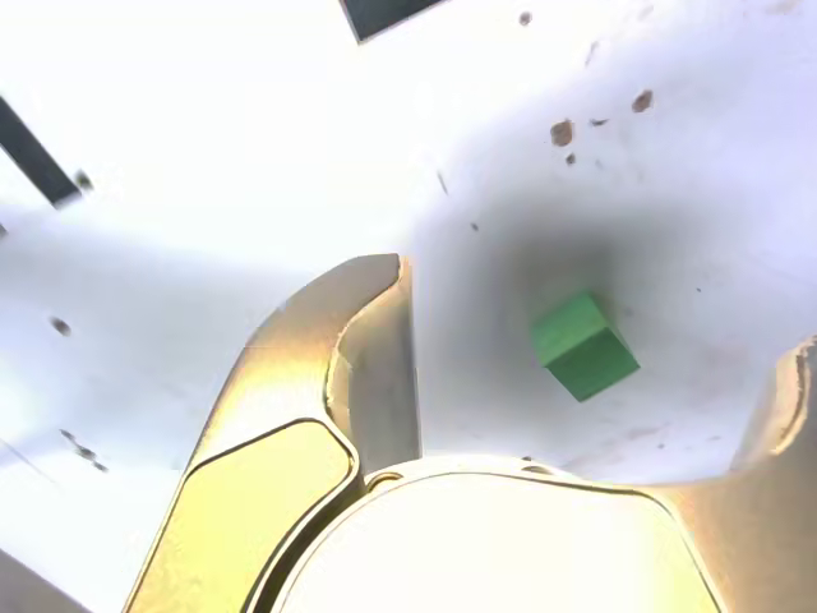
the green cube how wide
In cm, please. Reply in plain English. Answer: Roughly 4.3 cm.
